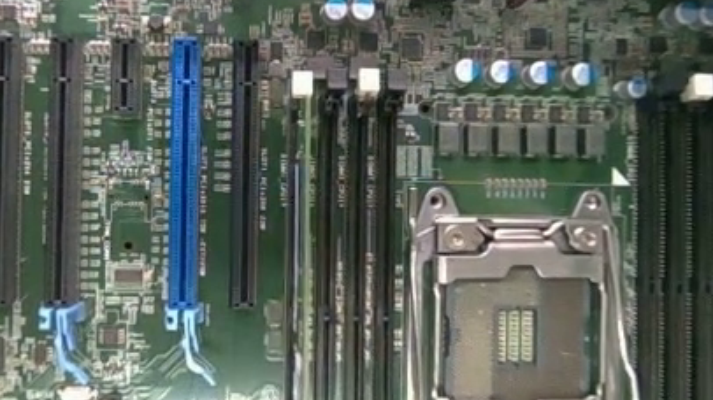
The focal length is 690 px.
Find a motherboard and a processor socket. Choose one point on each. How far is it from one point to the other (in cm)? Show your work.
Motherboard: at (318, 174), depth ≈ 24.1 cm
Processor socket: at (520, 372), depth ≈ 24.1 cm
Gap across the image ≈ 9.9 cm
Depth gap = 24.1 - 24.1 = 0.0 cm
Distance = √(gap across the image² + depth gap²) = √(9.9² + 0.0²) = 9.9 cm
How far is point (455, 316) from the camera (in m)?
0.24
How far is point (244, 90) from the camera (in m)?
0.24
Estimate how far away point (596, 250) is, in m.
0.24
